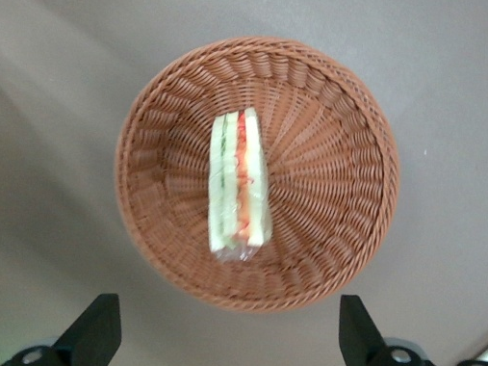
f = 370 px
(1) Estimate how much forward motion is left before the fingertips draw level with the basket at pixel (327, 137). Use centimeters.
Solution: Approximately 26 centimeters.
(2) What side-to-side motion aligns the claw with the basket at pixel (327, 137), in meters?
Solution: For the basket at pixel (327, 137): 0.09 meters to the right.
